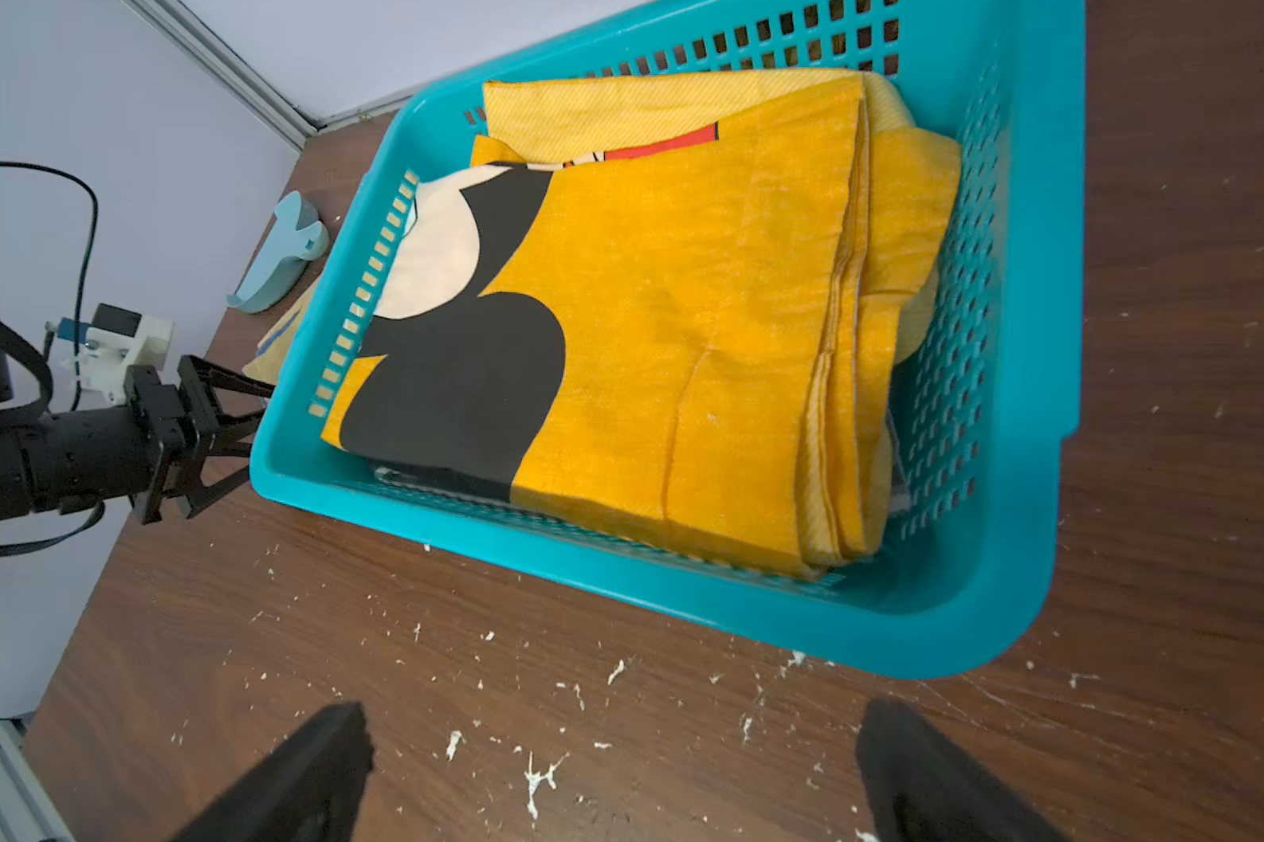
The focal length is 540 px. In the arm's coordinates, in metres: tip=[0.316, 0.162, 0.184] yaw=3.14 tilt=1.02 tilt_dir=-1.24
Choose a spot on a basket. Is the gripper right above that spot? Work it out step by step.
Basket: pixel (712, 605)
Where the gripper would land: (768, 733)
Offset right in the image: about 0.008 m, ignoring height (the point only appears left of the landing spot because of the viewpoint)
Offset up in the image: about 0.032 m
Image right, in the arm's axes = (cos(yaw), sin(yaw)) = (cos(3.14), sin(3.14)) = (-1.000, 0.002)
Image up, in the arm's axes = (-sin(yaw), cos(yaw)) = (-0.002, -1.000)
Move = offset right * image right + offset up * image up = 0.008 * (-1.000, 0.002) + 0.032 * (-0.002, -1.000) = (-0.008, -0.032) m
New position = tip + move = (0.316, 0.162) + (-0.008, -0.032) = (0.308, 0.130) m
Length of the move = sqrt((-0.008)^2 + (-0.032)^2) = 0.033 m
Lined up (within 0.02 m)? 0.033 >= 0.02, so no
